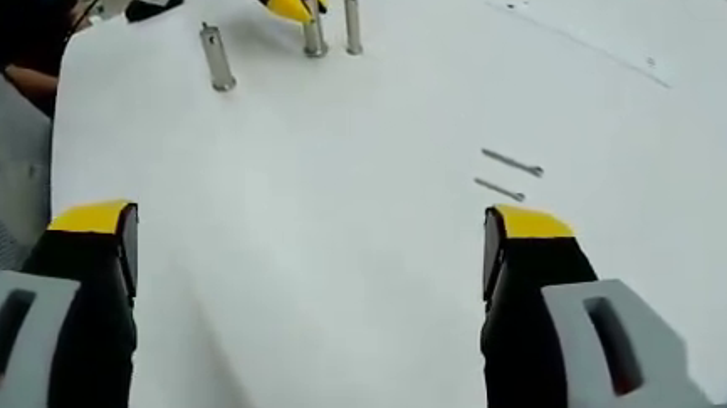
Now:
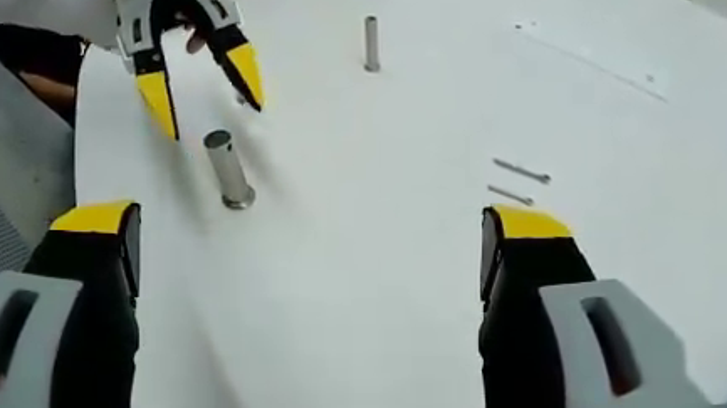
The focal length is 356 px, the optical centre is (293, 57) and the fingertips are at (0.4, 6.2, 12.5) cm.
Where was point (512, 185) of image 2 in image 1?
[502, 178]
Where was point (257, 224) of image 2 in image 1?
[251, 211]
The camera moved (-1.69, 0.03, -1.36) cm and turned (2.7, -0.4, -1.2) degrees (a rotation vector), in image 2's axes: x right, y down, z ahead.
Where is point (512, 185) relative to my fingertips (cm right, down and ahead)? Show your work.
In image 1: (502, 178)
Lens distortion: too large to triangulate
Estimated depth: about 22.5 cm
Right of the camera: about 17.0 cm
Down from the camera: about 9.9 cm
From the fingertips = (right, down, depth) - fingertips = (17.0, 9.9, 22.5) - (0.4, 6.2, 12.5) = (16.6, 3.7, 10.0) cm
Would the fingertips close on that exact spot? no
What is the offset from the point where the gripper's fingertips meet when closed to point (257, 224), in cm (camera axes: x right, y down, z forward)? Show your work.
In image 1: (251, 211)
Lens distortion: too large to triangulate
Estimated depth: about 23.8 cm
Right of the camera: about -2.6 cm
Down from the camera: about 12.1 cm
From the fingertips = (right, down, depth) - fingertips = (-2.6, 12.1, 23.8) - (0.4, 6.2, 12.5) = (-3.0, 5.9, 11.3) cm
Would the fingertips close on that exact spot? no
